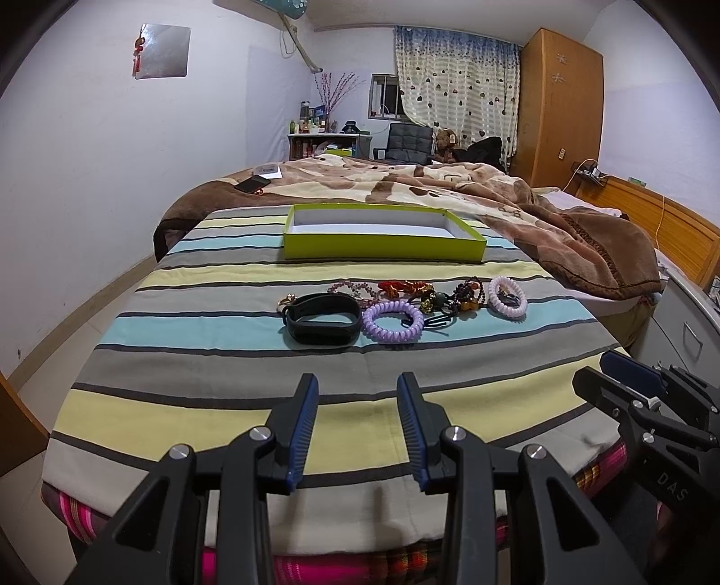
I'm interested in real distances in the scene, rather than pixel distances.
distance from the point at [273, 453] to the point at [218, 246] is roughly 36.6 cm
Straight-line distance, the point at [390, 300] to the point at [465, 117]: 279.6 cm.
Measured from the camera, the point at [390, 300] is 27.4 cm away.
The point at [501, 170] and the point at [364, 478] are 281.6 cm apart.
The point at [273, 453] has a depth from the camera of 7.2 cm.
